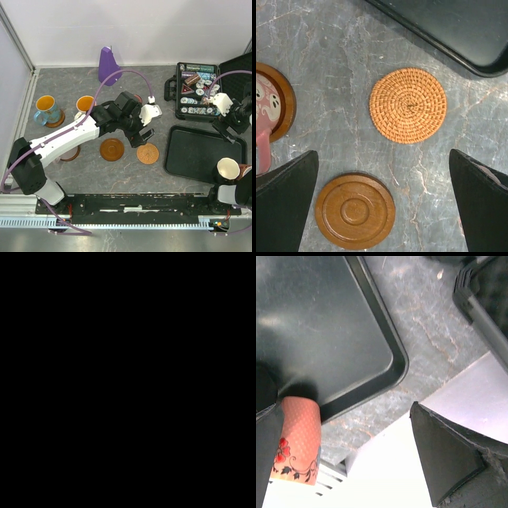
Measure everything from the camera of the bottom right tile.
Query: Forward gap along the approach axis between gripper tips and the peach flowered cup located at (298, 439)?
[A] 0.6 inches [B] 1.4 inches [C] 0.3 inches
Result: B
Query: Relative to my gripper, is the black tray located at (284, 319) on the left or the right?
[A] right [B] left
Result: B
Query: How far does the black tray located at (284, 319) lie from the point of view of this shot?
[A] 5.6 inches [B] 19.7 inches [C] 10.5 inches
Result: C
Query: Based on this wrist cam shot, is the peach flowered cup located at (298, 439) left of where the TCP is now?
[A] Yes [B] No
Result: A
